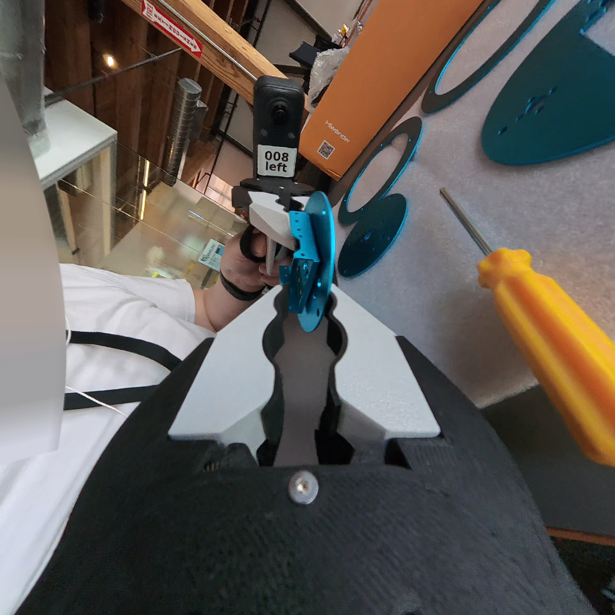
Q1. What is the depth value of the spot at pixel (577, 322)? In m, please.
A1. around 0.067 m

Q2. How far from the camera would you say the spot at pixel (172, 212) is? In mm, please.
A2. around 2938 mm

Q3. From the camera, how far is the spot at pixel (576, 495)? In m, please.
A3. around 0.066 m

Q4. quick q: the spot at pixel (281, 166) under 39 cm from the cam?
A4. yes

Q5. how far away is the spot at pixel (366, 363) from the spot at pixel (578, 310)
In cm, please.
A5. around 5.9 cm

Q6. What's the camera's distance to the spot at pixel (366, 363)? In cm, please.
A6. around 8.3 cm

